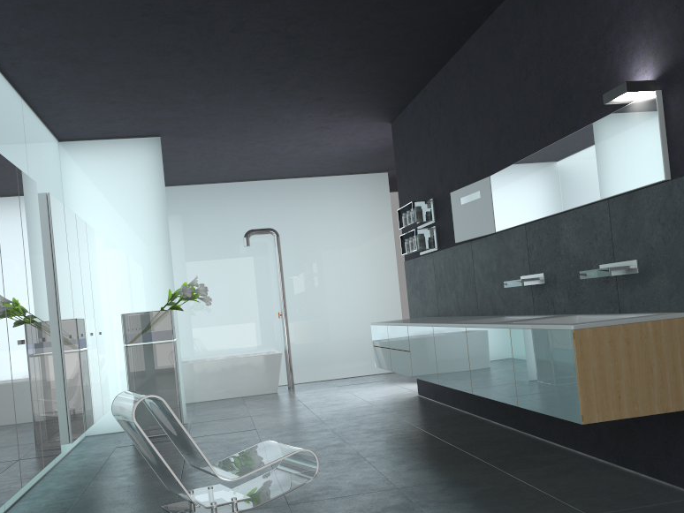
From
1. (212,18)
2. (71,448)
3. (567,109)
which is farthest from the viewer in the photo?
(71,448)

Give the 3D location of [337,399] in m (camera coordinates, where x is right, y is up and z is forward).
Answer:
(-0.07, -2.06, 11.20)

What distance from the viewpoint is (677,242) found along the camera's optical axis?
4497mm

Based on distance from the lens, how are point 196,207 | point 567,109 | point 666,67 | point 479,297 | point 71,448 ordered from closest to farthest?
point 666,67, point 567,109, point 479,297, point 71,448, point 196,207

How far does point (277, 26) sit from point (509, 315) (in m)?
3.29

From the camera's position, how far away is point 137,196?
10.3 metres

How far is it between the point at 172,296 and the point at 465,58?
14.3 feet

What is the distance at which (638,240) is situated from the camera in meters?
4.90

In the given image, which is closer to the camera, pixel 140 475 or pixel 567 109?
pixel 567 109

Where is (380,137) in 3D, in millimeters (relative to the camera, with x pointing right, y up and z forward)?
(577, 1777, 11775)

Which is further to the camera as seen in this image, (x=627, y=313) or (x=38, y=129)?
(x=38, y=129)

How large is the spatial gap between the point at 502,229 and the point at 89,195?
18.5 feet

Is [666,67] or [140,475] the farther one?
[140,475]

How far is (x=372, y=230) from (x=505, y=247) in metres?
7.68

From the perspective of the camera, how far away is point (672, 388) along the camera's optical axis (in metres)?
4.39

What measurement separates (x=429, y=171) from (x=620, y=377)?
5284mm

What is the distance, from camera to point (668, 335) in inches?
174

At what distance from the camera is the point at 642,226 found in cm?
484

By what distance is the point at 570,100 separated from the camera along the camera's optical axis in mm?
5709

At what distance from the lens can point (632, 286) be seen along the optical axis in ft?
16.4

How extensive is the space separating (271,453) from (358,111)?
18.4 ft

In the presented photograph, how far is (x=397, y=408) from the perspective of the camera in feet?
31.5

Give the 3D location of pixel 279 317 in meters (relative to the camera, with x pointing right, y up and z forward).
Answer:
(-1.08, -1.06, 13.56)
